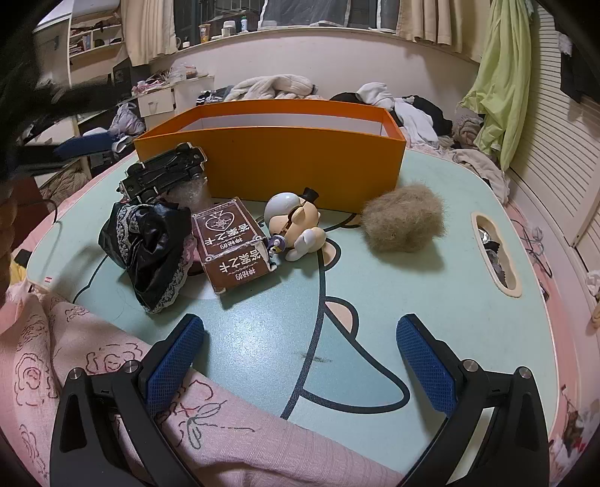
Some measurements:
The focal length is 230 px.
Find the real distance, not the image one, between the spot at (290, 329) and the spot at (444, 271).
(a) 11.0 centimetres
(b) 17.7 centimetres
a
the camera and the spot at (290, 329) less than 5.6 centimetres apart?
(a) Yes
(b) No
b
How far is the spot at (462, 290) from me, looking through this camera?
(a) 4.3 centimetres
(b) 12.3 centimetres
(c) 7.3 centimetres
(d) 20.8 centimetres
b
